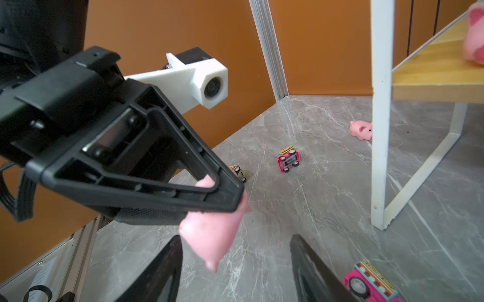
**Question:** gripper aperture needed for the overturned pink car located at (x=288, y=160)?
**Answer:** Approx. 4.6 cm

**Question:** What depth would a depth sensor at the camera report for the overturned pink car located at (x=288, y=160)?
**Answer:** Approx. 32.6 cm

